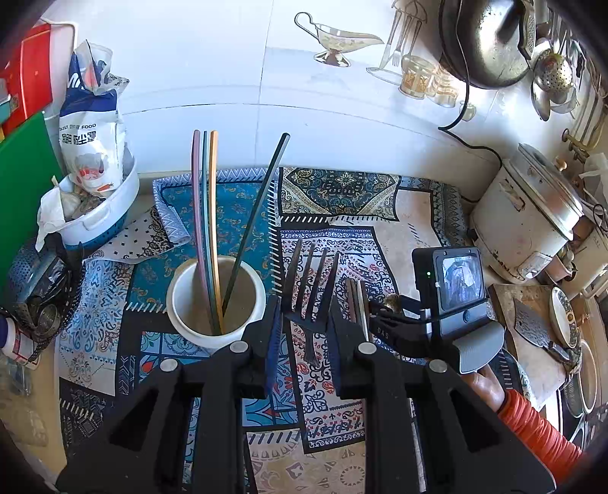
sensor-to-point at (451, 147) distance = 38.6 cm
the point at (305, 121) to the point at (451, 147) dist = 30.9 cm
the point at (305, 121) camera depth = 34.0 cm
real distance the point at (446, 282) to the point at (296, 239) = 24.3 cm
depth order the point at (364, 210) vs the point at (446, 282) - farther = The point at (364, 210)
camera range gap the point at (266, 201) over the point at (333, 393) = 18.6 cm
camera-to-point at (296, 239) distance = 37.3 cm
